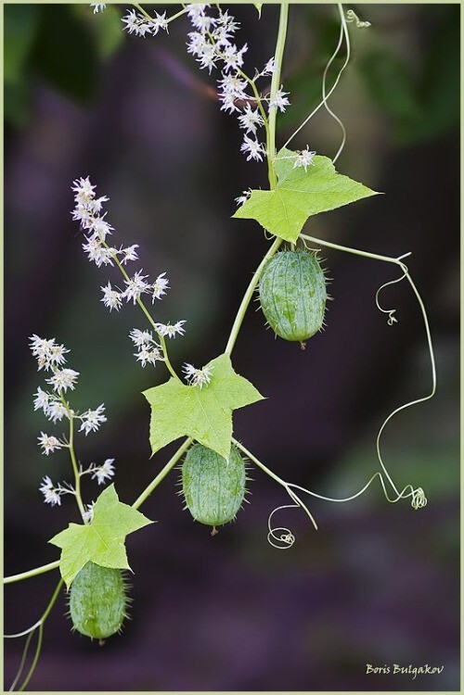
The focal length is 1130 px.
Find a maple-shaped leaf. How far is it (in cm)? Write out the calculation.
Pixel: (300, 195)
Endpoints: (237, 217), (361, 183)
Span in the image = √((361 - 237)² + (217 - 183)²) = 129 px
Real span ≈ 5.6 cm
Distance = focal length · real span / span in the image = 1130 · 5.6 / 129 = 49.1 cm
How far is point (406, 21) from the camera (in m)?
0.555
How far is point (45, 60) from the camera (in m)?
0.559
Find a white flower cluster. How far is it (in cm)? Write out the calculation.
Pixel: (111, 254)
Endpoints: (72, 182), (160, 358)
Span in the image = √((160 - 72)² + (358 - 182)²) = 197 px
Real span ≈ 8.6 cm
Distance = focal length · real span / span in the image = 1130 · 8.6 / 197 = 49.3 cm
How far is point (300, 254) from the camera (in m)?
0.492
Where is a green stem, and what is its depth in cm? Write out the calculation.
Pixel: (245, 299)
Endpoints: (55, 568), (287, 7)
Span in the image = √((287 - 55)² + (568 - 7)²) = 607 px
Real span ≈ 27.3 cm
Distance = focal length · real span / span in the image = 1130 · 27.3 / 607 = 50.8 cm
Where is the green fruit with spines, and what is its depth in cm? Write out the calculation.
Pixel: (293, 295)
Endpoints: (290, 250), (296, 340)
Span in the image = √((296 - 290)² + (340 - 250)²) = 90 px
Real span ≈ 3.9 cm
Distance = focal length · real span / span in the image = 1130 · 3.9 / 90 = 49.0 cm
